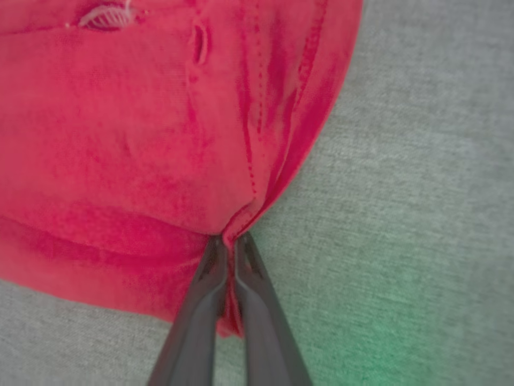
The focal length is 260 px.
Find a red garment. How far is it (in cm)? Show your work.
Position in the image: (92, 146)
Edge pixels: (121, 28), (121, 309)
Apparent size = 309 - 28 = 281 px
Actual size ≈ 10.3 cm
Distance = focal length × actual size / apparent size = 260 × 10.3 / 281 = 9.5 cm
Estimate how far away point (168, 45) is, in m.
0.088
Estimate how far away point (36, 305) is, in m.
0.115
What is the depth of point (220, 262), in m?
0.079
